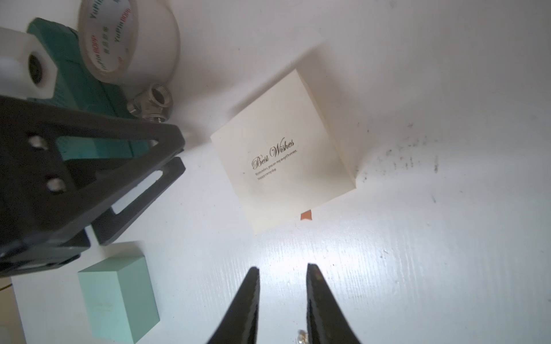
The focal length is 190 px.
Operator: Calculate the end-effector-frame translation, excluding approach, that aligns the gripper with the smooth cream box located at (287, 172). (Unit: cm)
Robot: 0.8 to the right; 2.2 up
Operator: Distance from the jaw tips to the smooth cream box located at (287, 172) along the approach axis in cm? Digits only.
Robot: 6.6
